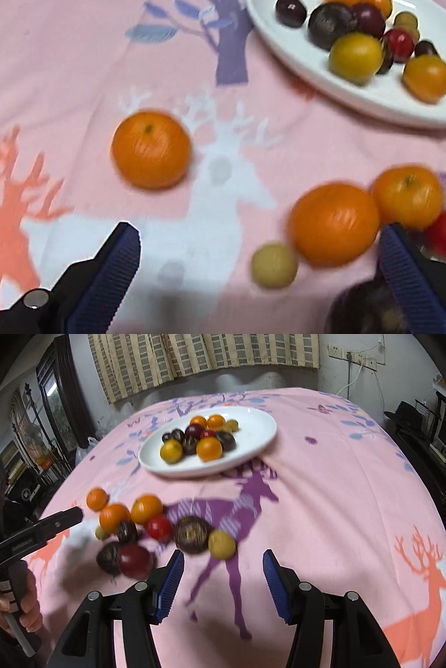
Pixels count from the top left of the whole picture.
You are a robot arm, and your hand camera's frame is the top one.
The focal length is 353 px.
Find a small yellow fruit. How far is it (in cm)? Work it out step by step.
Position in the image: (273, 263)
Endpoints: (250, 265), (298, 265)
Apparent span = 298 - 250 = 48 px
Physical span ~ 2.3 cm
Distance = focal length * physical span / apparent span = 353 * 2.3 / 48 = 16.9 cm
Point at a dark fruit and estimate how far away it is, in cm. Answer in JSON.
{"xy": [369, 321], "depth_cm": 13.7}
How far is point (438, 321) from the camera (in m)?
0.067
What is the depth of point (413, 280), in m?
0.085
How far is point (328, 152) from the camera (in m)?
0.220
